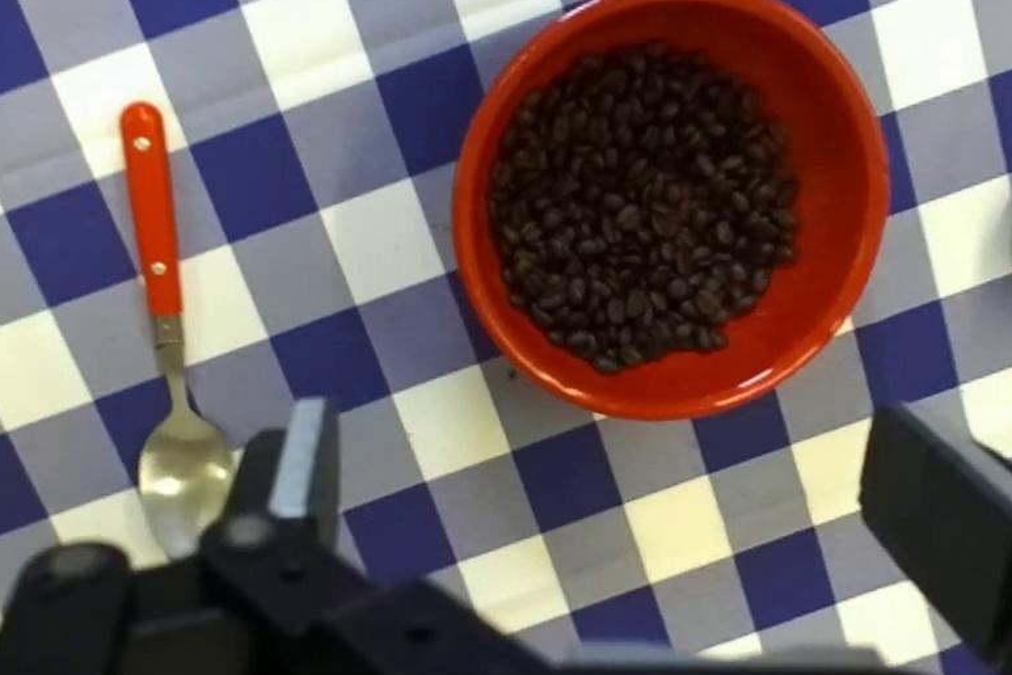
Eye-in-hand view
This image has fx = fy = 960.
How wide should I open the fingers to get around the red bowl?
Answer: Something like 16.3cm.
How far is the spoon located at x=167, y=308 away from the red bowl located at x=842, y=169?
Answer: Roughly 27.5cm.
